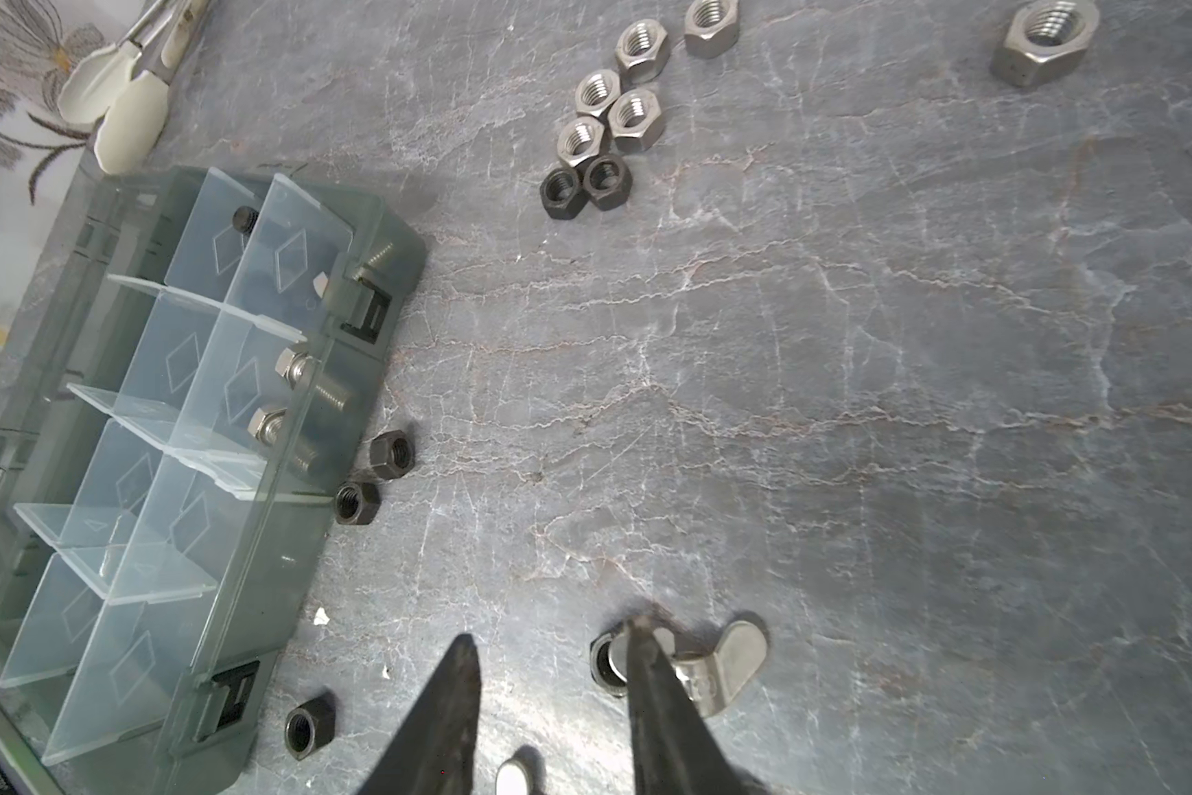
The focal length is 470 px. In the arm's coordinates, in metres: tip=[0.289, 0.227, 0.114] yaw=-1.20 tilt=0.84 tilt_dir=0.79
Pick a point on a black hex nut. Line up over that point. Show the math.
Black hex nut: at (563, 193)
Spot straight below the gripper: (652, 600)
Offset right in the image ≈ -0.031 m
Offset up in the image ≈ 0.182 m
Image right, in the arm's axes = (cos(yaw), sin(yaw)) = (cos(-1.20), sin(-1.20)) = (0.362, -0.932)
Image up, in the arm's axes = (-sin(yaw), cos(yaw)) = (0.932, 0.362)
Move = offset right * image right + offset up * image up = -0.031 * (0.362, -0.932) + 0.182 * (0.932, 0.362) = (0.158, 0.095) m
Goal = tip + move = (0.289, 0.227) + (0.158, 0.095) = (0.447, 0.322) m
Distance to move = sqrt(0.158^2 + 0.095^2) = 0.184 m
Lined up before the move (within 0.02 m)? 0.184 >= 0.02, so no
